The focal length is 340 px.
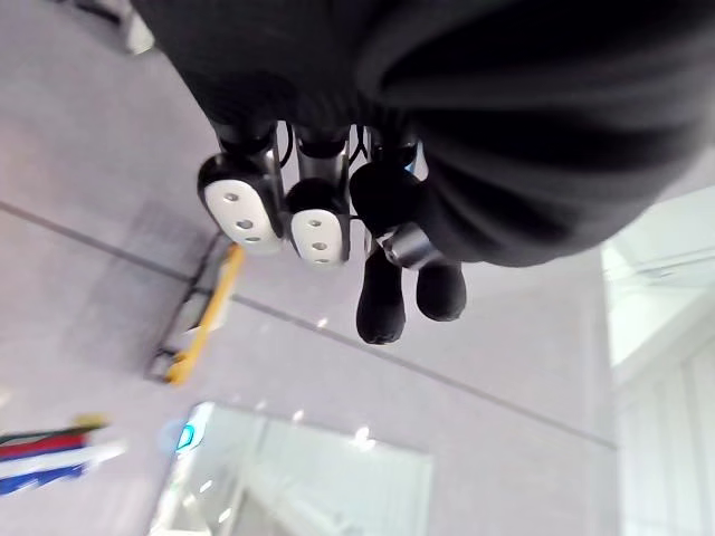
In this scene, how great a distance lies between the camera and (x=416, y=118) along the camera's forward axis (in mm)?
61

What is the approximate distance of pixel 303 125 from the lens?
0.079 metres

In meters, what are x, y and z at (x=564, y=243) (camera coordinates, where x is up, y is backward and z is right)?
(0.006, -0.064, 0.037)

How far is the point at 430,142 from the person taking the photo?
62mm

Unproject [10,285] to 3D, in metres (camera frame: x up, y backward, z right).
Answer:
(-0.010, -0.458, -0.495)

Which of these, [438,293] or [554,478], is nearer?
[438,293]

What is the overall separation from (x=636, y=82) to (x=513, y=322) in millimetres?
990

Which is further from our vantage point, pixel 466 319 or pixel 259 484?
pixel 466 319

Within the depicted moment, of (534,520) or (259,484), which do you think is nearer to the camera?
(259,484)

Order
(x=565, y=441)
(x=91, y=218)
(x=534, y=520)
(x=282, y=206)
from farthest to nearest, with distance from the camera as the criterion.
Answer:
(x=565, y=441) → (x=534, y=520) → (x=91, y=218) → (x=282, y=206)

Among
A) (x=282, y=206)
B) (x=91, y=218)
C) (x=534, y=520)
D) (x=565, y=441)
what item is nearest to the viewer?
(x=282, y=206)

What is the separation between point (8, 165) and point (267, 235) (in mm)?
627

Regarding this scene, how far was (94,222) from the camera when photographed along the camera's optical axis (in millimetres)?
533

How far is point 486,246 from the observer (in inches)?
2.79

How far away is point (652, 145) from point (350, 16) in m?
0.046

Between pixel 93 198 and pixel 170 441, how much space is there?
1.343 feet

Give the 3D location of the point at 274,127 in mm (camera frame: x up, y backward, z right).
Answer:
(42, -95, -27)

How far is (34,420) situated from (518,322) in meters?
1.023

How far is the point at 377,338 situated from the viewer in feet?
0.431

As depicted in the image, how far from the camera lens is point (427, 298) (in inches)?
4.41

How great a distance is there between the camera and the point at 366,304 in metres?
0.132

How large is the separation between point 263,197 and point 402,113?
0.057m

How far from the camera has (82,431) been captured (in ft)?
0.753
